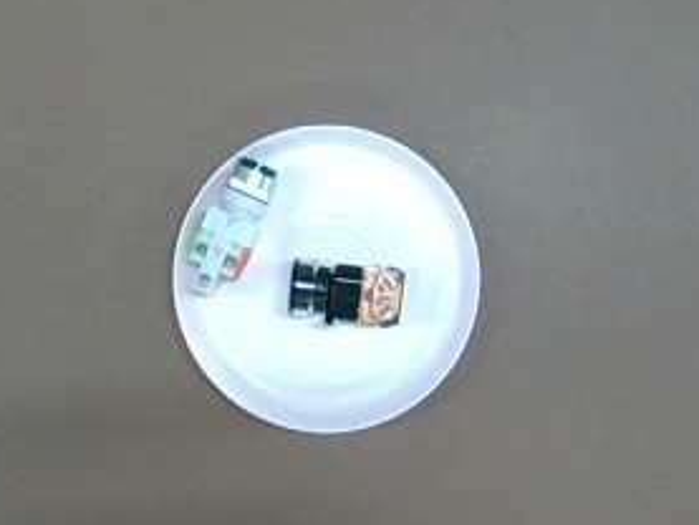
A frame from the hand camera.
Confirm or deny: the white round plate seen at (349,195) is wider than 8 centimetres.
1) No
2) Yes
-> 2) Yes
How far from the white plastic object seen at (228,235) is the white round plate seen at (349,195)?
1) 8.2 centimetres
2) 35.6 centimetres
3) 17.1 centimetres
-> 1) 8.2 centimetres
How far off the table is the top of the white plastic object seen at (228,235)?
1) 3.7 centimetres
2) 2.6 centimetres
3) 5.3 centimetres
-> 1) 3.7 centimetres
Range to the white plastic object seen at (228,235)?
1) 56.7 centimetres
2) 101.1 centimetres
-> 1) 56.7 centimetres
